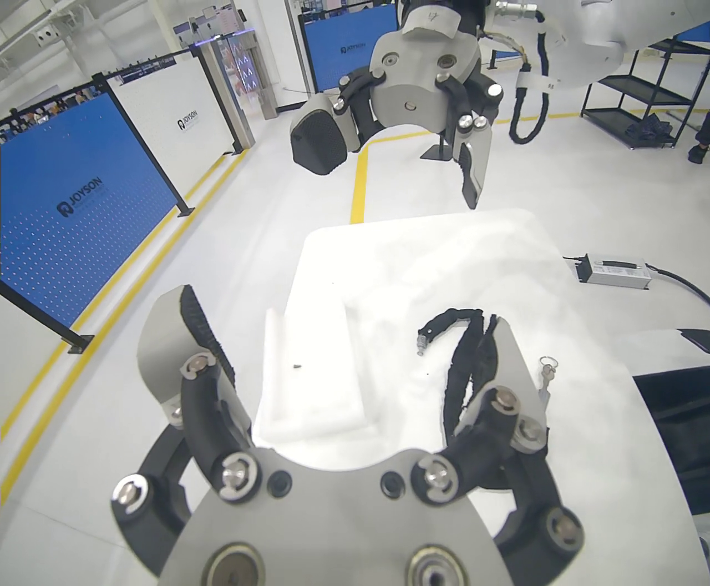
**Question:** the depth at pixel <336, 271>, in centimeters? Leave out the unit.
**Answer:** 64.9

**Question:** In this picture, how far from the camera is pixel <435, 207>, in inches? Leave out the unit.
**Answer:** 71.1

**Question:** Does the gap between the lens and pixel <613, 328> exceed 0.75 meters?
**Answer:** Yes.

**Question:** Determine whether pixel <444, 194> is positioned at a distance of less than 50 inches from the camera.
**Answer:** No.

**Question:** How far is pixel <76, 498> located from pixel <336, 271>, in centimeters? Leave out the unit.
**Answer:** 145.8

